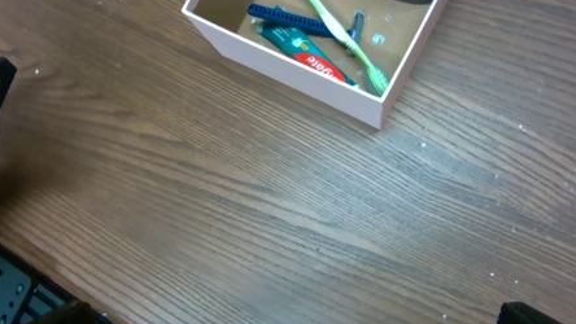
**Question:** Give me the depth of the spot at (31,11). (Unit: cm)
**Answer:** It's 51.1 cm away.

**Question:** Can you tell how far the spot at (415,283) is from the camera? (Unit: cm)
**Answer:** Maybe 38.7 cm.

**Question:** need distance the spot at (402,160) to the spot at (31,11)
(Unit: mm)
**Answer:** approx 471 mm

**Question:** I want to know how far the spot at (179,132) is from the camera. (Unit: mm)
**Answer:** Approximately 452 mm.

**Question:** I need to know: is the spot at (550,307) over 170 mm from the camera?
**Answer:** Yes

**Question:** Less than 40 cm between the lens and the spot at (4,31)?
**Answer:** No

